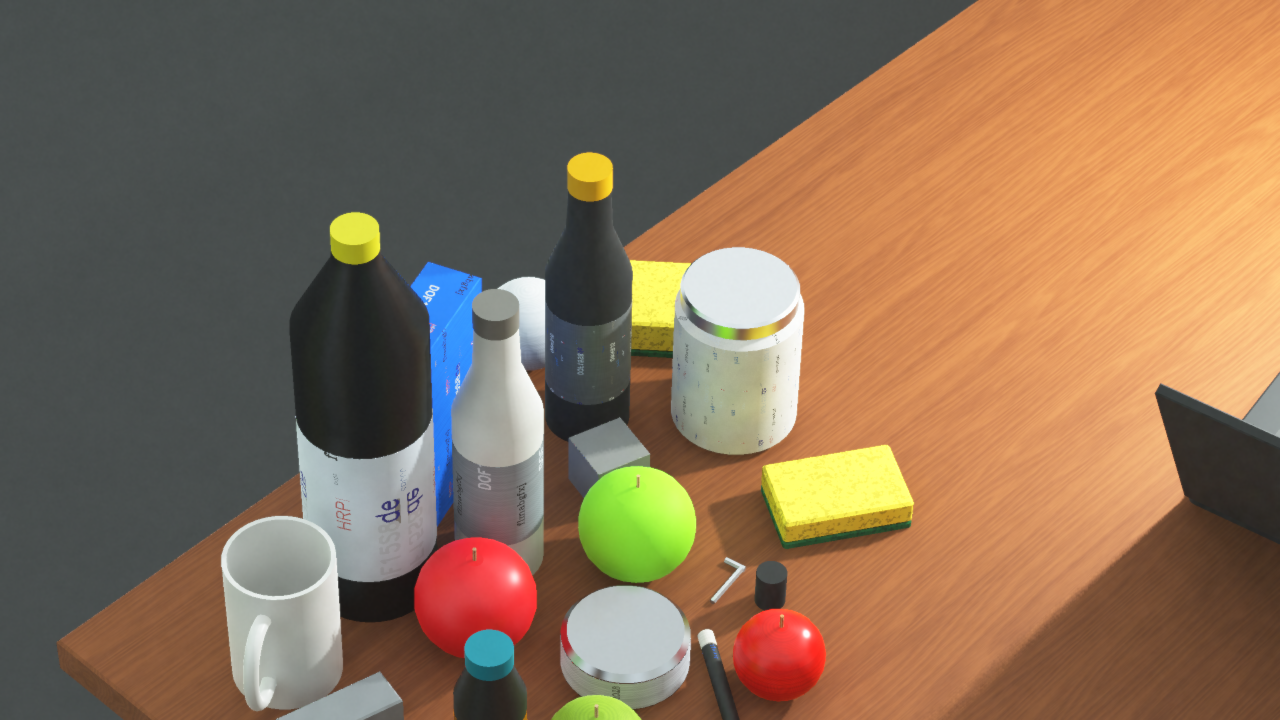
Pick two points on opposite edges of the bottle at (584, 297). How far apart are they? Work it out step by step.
True size ≈ 5.8 cm
Edges: (545, 297), (631, 297)
Size in the image = 631 - 545 = 86 px
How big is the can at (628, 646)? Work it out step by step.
True size ≈ 8.3 cm
Edges: (561, 643), (689, 650)
Size in the image = √((689 - 561)² + (650 - 643)²) = 128 px
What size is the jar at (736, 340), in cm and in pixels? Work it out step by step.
True size ≈ 14.5 cm
Edges: (729, 454), (743, 248)
Size in the image = √((743 - 729)² + (454 - 248)²) = 206 px
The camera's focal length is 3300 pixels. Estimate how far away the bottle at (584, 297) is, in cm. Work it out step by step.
Depth = focal length · true size / size in the image = 3300 · 5.8 / 86 = 222.6 cm
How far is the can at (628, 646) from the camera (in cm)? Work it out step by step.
Depth = focal length · true size / size in the image = 3300 · 8.3 / 128 = 214.0 cm
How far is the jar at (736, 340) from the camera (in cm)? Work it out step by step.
Depth = focal length · true size / size in the image = 3300 · 14.5 / 206 = 232.3 cm
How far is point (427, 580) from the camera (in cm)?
214.2
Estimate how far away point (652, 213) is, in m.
3.71
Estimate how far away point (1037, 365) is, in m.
2.39
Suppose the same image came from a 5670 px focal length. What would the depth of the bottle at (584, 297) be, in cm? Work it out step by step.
Depth = focal length · true size / size in the image = 5670 · 5.8 / 86 = 382.4 cm
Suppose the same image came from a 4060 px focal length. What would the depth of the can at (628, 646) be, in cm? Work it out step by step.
Depth = focal length · true size / size in the image = 4060 · 8.3 / 128 = 263.3 cm
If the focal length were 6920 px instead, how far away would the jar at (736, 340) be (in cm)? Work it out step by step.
Depth = focal length · true size / size in the image = 6920 · 14.5 / 206 = 487.1 cm
